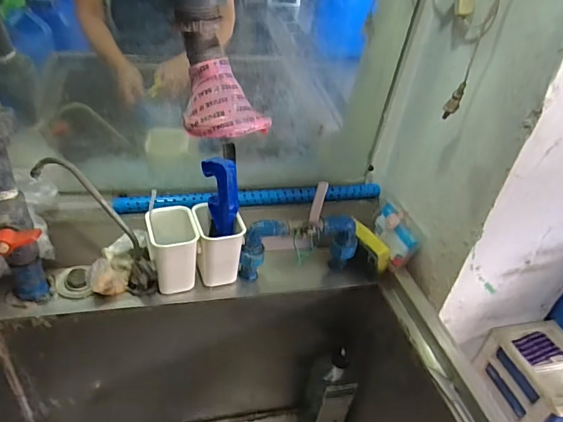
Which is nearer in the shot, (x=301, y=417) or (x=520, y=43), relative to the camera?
(x=520, y=43)

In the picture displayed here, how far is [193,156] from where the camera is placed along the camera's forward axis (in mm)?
777

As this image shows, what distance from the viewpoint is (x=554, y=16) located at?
1.655 ft

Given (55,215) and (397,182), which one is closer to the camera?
(55,215)

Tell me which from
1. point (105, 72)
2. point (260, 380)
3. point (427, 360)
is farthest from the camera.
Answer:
point (105, 72)

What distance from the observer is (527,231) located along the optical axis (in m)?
0.68

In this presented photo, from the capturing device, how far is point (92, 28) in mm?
1211

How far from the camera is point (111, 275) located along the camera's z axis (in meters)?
0.68

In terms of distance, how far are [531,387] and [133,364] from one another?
0.73 m

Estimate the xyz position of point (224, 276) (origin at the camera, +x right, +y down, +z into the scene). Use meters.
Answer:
(-0.095, 0.108, 0.722)

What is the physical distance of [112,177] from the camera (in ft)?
2.41

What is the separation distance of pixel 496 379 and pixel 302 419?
1.328 feet

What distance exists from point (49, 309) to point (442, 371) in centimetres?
60.1

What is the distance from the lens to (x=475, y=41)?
2.049 ft

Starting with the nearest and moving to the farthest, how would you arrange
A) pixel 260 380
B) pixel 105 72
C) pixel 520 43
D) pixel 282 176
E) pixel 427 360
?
pixel 520 43 → pixel 427 360 → pixel 282 176 → pixel 260 380 → pixel 105 72

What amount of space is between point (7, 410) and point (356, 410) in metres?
0.69

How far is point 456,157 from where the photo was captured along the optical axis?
0.68m

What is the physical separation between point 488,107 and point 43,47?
1.71m

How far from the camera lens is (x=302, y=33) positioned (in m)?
0.66

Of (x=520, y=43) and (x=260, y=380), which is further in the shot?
(x=260, y=380)

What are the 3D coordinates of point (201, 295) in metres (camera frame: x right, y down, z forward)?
(-0.134, 0.141, 0.733)

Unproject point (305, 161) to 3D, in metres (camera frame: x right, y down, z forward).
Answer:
(0.043, -0.090, 0.809)

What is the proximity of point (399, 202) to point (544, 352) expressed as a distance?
37.2 cm
